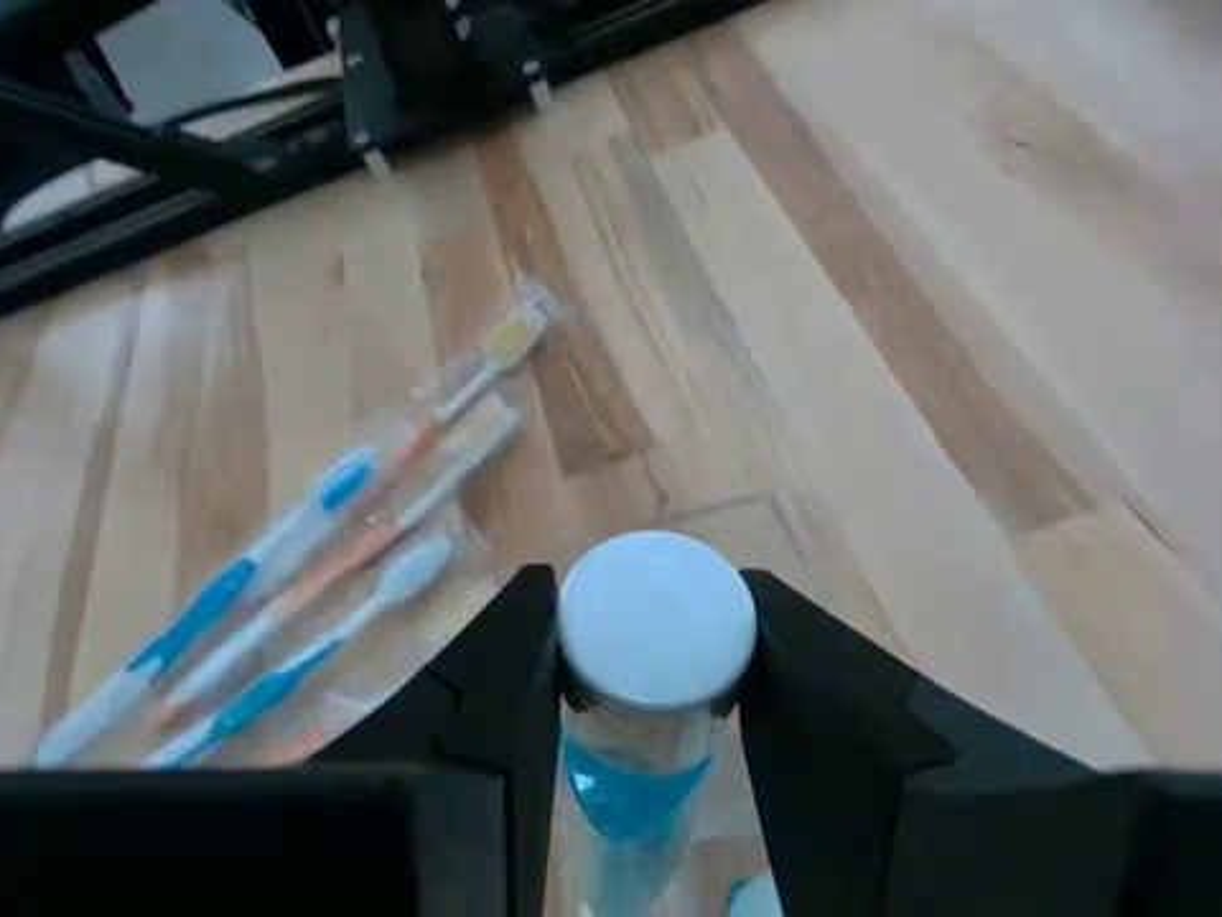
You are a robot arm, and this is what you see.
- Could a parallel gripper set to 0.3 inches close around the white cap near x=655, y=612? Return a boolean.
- False
